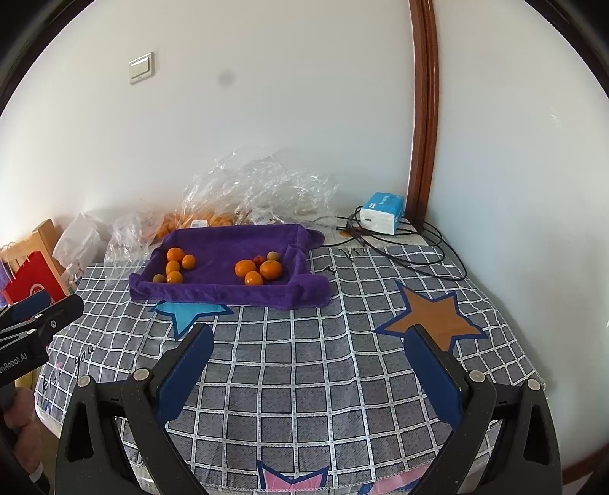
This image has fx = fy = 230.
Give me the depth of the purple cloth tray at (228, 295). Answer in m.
0.377
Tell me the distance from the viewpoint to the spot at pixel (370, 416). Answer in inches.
8.8
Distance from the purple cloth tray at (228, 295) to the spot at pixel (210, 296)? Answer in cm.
3.5
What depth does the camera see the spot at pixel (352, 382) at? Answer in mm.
259
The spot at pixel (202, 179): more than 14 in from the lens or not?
Yes.
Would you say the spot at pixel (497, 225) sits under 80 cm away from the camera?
Yes.
